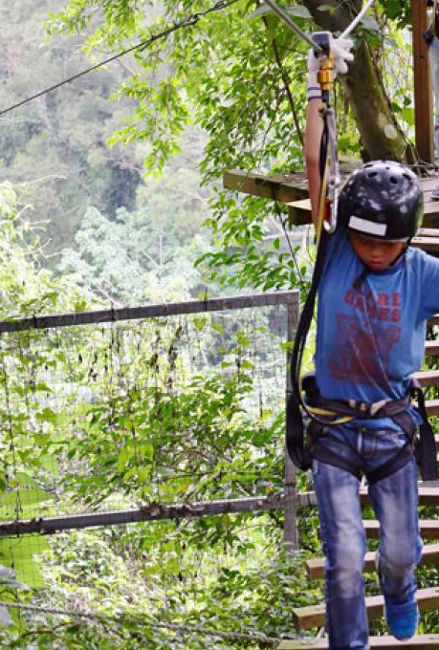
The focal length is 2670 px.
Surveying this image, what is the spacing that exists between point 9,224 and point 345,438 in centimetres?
1853

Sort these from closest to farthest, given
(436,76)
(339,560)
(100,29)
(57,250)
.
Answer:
(339,560)
(436,76)
(100,29)
(57,250)

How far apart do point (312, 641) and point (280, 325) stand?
3805mm

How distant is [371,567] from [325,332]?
1.32 m

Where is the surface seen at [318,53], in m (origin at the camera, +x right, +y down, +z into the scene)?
(0.21, -0.58, 5.65)

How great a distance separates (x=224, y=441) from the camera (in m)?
10.1

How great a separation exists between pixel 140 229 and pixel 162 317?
31.6 meters

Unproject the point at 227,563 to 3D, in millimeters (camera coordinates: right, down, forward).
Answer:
(33, 1008, 11294)

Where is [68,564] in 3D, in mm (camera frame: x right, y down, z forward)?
(-733, 1163, 12987)

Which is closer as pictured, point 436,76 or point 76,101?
point 436,76

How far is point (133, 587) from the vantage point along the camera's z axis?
1149 cm

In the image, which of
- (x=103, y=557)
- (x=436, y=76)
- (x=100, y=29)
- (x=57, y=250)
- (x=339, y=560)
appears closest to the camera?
(x=339, y=560)

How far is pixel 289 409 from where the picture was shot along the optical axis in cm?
571

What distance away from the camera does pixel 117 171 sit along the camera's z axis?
142ft

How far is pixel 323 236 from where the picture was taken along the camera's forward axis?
569cm

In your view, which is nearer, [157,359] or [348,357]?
[348,357]

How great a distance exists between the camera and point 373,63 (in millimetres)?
11580

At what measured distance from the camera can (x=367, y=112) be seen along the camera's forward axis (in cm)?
1139

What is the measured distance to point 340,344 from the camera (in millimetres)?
5646

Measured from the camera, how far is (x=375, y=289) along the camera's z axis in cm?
568

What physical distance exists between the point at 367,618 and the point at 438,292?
3.11 feet

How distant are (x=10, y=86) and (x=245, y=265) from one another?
30.1 m
